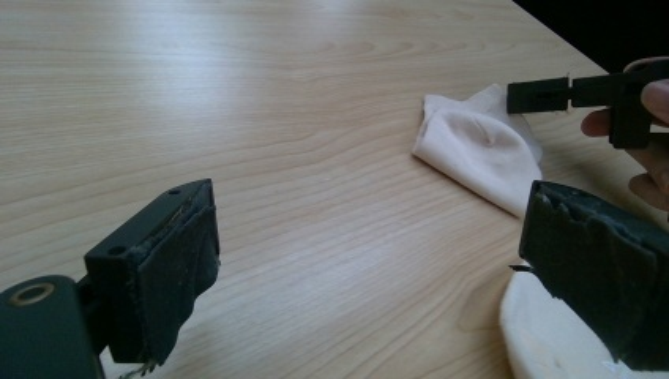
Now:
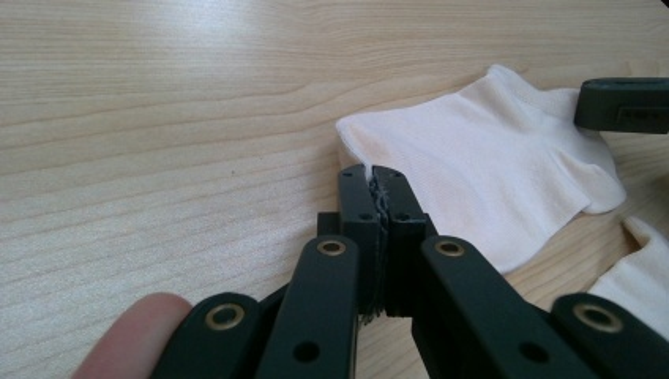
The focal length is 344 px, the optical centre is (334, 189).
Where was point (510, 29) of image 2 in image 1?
[457, 81]
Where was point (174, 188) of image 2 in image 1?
[240, 203]
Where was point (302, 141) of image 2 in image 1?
[318, 169]
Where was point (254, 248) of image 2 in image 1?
[298, 238]
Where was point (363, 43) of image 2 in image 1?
[350, 101]
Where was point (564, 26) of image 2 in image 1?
[499, 75]
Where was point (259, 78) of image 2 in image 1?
[283, 130]
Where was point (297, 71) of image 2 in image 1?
[308, 124]
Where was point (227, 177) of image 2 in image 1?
[273, 195]
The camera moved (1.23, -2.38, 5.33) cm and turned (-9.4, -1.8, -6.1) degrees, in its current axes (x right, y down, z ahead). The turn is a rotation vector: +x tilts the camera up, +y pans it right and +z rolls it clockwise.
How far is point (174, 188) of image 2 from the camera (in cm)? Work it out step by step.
Same point in image 1: (240, 203)
Lens distortion: small
With the camera's turn undone = (240, 203) rotated by (9.4, 1.8, 6.1) degrees = (253, 137)
Shift in x = 253 - 174 = 79 px
Pixels from centre = 253 - 334 = -81 px
Depth = (focal length * move right - pixels from centre * move ahead) / shift = (344 * 1.23 - (-81) * 5.33) / 79 = (423.12 - (-431.73)) / 79 = 854.85 / 79 = 10.8 cm
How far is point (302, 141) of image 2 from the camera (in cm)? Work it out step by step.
Same point in image 1: (318, 169)
Lens distortion: small
With the camera's turn undone = (318, 169) rotated by (9.4, 1.8, 6.1) degrees = (334, 110)
Shift in x = 334 - 302 = 32 px
Pixels from centre = 334 - 334 = 0 px
Depth = (focal length * move right - pixels from centre * move ahead) / shift = (344 * 1.23 - 0 * 5.33) / 32 = (423.12 - 0) / 32 = 423.12 / 32 = 13.2 cm
